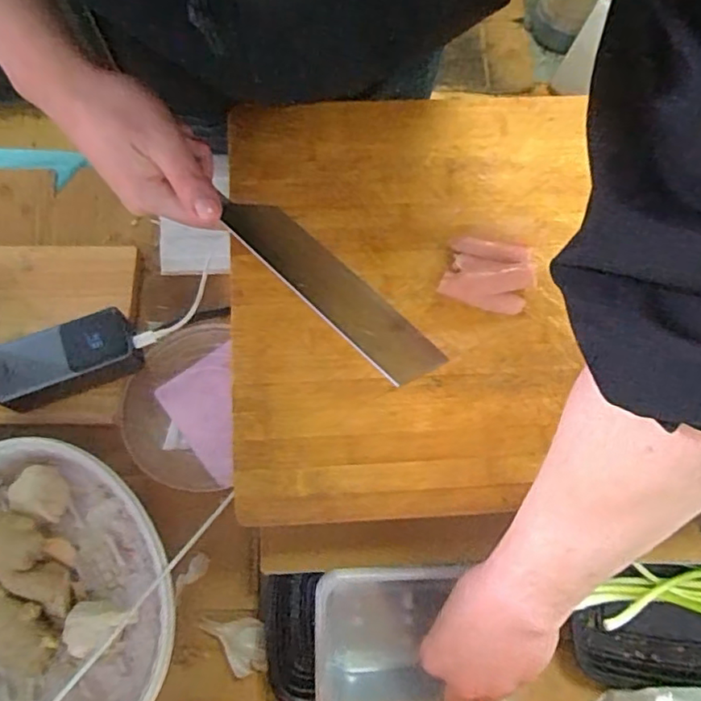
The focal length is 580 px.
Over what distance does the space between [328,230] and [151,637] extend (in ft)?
1.26

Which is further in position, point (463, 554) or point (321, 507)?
point (463, 554)

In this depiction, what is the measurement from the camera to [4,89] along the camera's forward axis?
1641mm

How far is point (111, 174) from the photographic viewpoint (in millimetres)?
379

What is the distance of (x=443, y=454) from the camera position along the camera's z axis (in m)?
0.42

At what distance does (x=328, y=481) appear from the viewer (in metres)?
0.41

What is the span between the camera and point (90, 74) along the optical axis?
1.112 ft

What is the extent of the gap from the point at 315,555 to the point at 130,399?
9.76 inches

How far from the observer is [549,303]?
1.530ft

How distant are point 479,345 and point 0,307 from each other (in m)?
0.48

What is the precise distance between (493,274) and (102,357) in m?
0.35

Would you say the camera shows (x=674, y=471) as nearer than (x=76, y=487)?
Yes

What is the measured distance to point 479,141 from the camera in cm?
50.0

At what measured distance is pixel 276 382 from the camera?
0.43 m

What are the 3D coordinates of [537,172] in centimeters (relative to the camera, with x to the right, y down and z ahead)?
(15.6, -14.8, 49.7)

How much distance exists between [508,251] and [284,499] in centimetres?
25.6

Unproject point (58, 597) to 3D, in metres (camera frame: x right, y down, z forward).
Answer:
(-0.244, 0.207, 0.472)

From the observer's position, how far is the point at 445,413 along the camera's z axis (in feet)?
1.42

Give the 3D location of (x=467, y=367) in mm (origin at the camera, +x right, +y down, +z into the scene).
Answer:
(88, 13, 443)

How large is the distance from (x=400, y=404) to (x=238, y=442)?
0.399ft

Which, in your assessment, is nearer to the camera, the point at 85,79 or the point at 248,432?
the point at 85,79

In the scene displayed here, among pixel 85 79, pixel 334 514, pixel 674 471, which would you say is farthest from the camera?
pixel 334 514

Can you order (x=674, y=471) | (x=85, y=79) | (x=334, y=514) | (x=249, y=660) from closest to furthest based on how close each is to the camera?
(x=674, y=471), (x=85, y=79), (x=334, y=514), (x=249, y=660)
